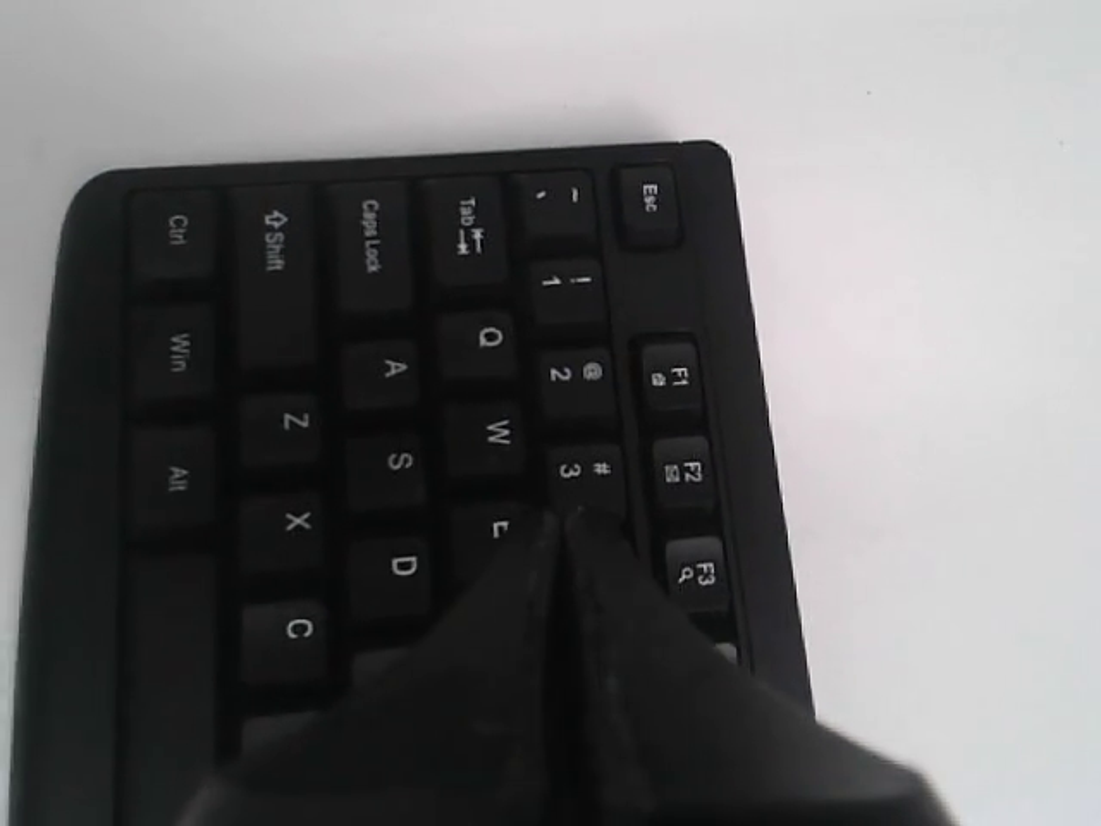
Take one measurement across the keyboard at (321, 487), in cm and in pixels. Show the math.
Actual size ~ 14.2 cm
Endpoints: (33, 502), (774, 466)
Apparent size = sqrt((774 - 33)**2 + (502 - 466)**2) = 742 px
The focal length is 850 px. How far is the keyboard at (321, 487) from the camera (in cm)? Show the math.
Depth = focal length * actual size / apparent size = 850 * 14.2 / 742 = 16.3 cm
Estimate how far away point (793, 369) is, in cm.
18.8
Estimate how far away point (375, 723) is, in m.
0.064
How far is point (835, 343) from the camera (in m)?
0.190
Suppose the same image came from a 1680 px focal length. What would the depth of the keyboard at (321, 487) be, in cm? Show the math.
Depth = focal length * actual size / apparent size = 1680 * 14.2 / 742 = 32.2 cm
